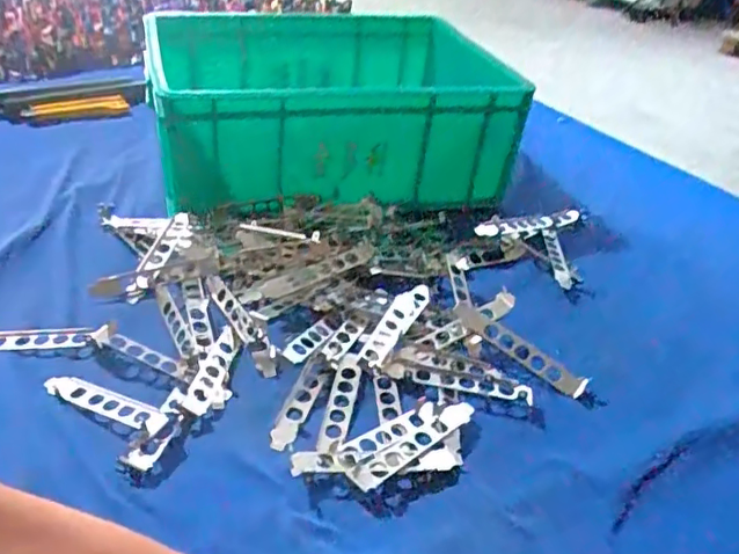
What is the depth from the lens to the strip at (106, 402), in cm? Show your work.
Edges: (45, 381), (163, 426)
Actual size across the view ≈ 9.4 cm
Apparent size = sqrt((163 - 45)^2 + (426 - 381)^2) = 126 px
Focal length ≈ 650 px
Distance = focal length * actual size / apparent size = 650 * 9.4 / 126 = 48.5 cm
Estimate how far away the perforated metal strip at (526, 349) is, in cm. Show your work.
Edges: (455, 308), (584, 393)
Actual size across the view ≈ 13.1 cm
Apparent size = sqrt((584 - 455)^2 + (393 - 308)^2) = 154 px
Distance = focal length * actual size / apparent size = 650 * 13.1 / 154 = 55.3 cm
